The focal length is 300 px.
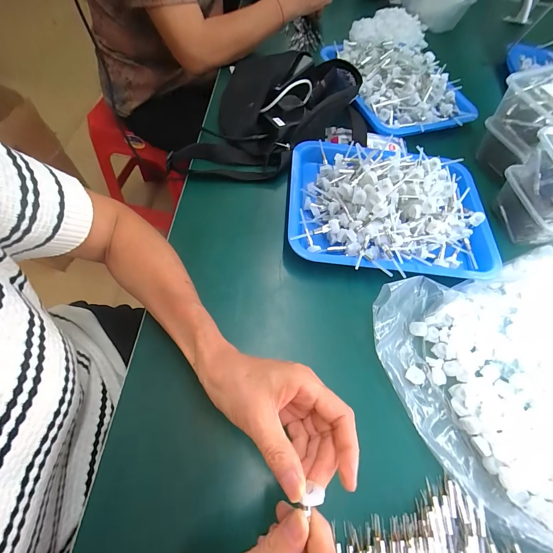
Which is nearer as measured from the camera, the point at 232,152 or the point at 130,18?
the point at 232,152

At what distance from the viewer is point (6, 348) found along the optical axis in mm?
212

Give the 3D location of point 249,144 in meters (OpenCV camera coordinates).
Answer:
(-0.044, -0.213, 0.485)

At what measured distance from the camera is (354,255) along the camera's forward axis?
38.4 centimetres

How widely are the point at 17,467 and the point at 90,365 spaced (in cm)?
14.8

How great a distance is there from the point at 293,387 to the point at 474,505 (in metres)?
0.219

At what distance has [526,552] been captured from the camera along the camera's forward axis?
0.259 metres

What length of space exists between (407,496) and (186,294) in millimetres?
278

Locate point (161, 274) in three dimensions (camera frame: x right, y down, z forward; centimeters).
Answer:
(-11.2, -0.2, 29.5)

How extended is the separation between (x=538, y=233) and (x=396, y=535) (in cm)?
42.5

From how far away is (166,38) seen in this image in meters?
0.597

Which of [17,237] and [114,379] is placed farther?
[114,379]

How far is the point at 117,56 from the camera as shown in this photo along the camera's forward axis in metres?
0.685

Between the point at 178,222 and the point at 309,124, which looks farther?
the point at 309,124

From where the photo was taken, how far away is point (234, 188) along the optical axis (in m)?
0.453

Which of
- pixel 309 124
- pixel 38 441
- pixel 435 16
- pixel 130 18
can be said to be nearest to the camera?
pixel 38 441

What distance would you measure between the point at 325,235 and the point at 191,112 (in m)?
0.642

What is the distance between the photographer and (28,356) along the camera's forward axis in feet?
0.745

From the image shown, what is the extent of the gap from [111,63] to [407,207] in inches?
29.68

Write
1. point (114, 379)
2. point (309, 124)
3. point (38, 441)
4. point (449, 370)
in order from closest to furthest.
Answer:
1. point (38, 441)
2. point (449, 370)
3. point (114, 379)
4. point (309, 124)

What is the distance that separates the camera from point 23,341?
0.226 meters

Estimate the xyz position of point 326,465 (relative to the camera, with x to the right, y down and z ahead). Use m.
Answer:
(0.036, 0.137, 0.218)

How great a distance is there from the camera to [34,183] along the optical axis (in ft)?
0.790
